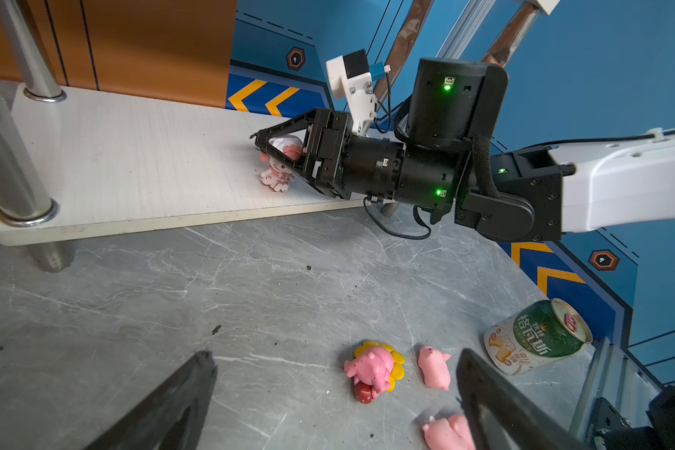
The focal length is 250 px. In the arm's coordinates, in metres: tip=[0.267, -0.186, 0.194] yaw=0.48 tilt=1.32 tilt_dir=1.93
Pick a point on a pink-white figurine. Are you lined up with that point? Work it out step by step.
Pink-white figurine: pixel (432, 360)
Spot straight below the gripper: (241, 447)
Error right in the image: about 0.204 m
Error up in the image: about 0.082 m
Image right, in the arm's axes = (cos(yaw), sin(yaw)) = (cos(0.48), sin(0.48)) = (0.887, 0.462)
Image up, in the arm's axes = (-sin(yaw), cos(yaw)) = (-0.462, 0.887)
Move = error right * image right + error up * image up = 0.204 * (0.887, 0.462) + 0.082 * (-0.462, 0.887) = (0.143, 0.167) m
Target = tip + move = (0.267, -0.186) + (0.143, 0.167) = (0.410, -0.019) m
Length of the move = sqrt(0.143^2 + 0.167^2) = 0.220 m
Lined up (within 0.02 m)? 0.220 >= 0.02, so no
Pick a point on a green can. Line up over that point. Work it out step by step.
Green can: pixel (545, 333)
Spot straight below the gripper: (241, 447)
Error right in the image: about 0.328 m
Error up in the image: about 0.103 m
Image right, in the arm's axes = (cos(yaw), sin(yaw)) = (cos(0.48), sin(0.48)) = (0.887, 0.462)
Image up, in the arm's axes = (-sin(yaw), cos(yaw)) = (-0.462, 0.887)
Move = error right * image right + error up * image up = 0.328 * (0.887, 0.462) + 0.103 * (-0.462, 0.887) = (0.243, 0.243) m
Target = tip + move = (0.267, -0.186) + (0.243, 0.243) = (0.510, 0.057) m
Length of the move = sqrt(0.243^2 + 0.243^2) = 0.344 m
Already lined up (within 0.02 m)? 0.344 >= 0.02, so no
